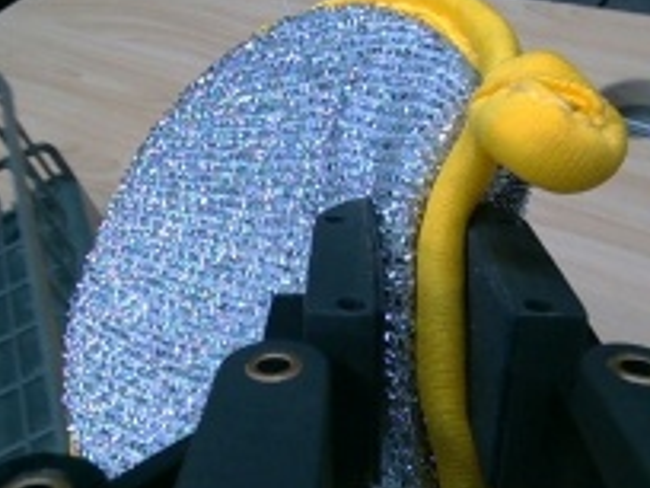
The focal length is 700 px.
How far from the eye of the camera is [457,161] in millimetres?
93

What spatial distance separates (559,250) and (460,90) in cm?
21.9

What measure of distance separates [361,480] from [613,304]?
22.4cm

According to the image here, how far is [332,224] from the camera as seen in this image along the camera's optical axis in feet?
0.31

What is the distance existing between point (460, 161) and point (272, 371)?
4.0cm

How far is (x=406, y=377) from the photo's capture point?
0.302ft

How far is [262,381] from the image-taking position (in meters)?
0.07

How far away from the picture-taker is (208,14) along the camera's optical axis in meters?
0.54

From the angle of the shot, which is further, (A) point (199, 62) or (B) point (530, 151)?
(A) point (199, 62)

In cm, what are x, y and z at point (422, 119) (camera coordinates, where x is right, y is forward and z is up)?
(1.4, 9.9, 1.8)

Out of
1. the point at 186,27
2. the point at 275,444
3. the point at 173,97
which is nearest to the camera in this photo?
the point at 275,444

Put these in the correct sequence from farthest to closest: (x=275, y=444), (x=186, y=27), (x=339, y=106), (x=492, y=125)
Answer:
(x=186, y=27) > (x=339, y=106) > (x=492, y=125) > (x=275, y=444)

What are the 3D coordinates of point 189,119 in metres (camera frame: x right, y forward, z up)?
(-0.026, 0.136, 0.024)

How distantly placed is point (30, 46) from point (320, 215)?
553mm

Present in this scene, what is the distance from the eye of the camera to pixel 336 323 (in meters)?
0.07

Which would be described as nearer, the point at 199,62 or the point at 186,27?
the point at 199,62

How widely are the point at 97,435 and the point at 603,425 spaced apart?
0.312 feet

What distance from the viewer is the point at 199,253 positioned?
11.9cm

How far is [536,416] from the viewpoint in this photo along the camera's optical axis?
0.249ft

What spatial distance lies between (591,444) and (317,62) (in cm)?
8.0

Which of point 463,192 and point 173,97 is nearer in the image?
point 463,192

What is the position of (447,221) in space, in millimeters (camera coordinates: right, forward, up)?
(17, 92, 3)

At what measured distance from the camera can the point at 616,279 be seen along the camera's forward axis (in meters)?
0.28
